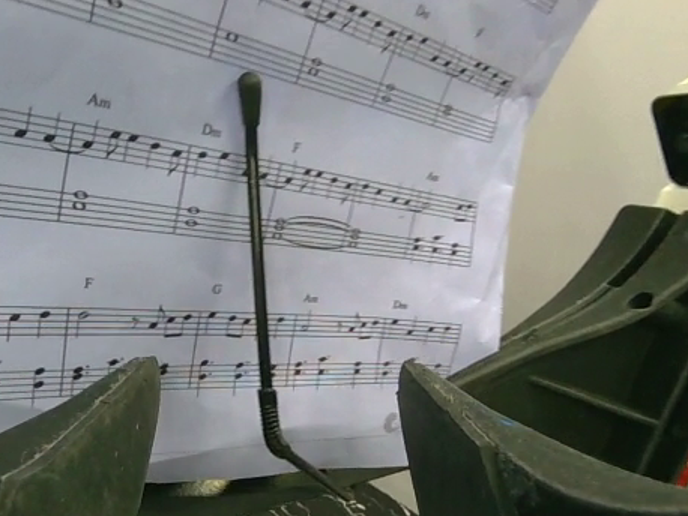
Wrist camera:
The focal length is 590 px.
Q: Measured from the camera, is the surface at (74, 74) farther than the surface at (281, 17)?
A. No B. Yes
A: A
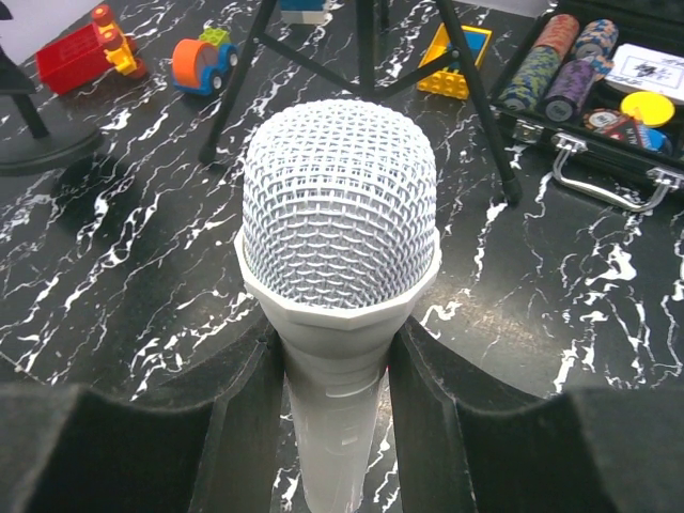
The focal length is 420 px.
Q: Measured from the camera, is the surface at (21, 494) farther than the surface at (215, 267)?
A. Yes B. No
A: B
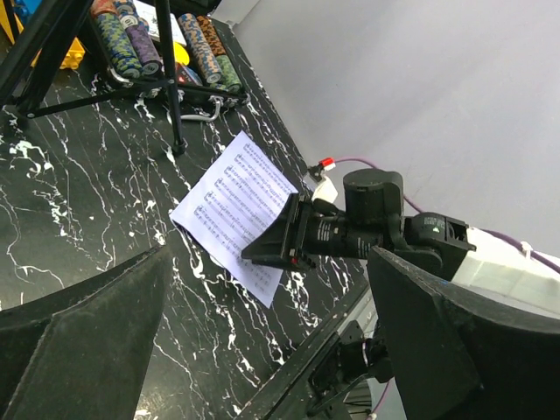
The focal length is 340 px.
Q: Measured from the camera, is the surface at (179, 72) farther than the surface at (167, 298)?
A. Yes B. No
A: A
